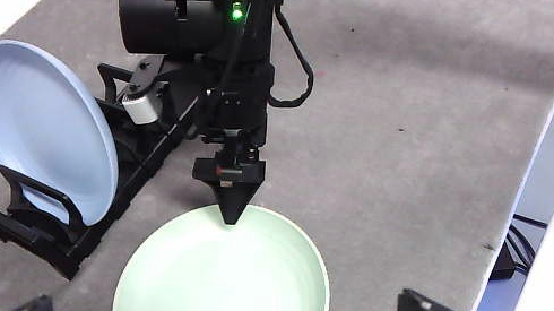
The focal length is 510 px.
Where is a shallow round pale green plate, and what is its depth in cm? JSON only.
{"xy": [222, 305], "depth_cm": 47.8}
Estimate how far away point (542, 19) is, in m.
0.613
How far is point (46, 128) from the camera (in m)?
0.536
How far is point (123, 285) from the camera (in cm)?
49.1
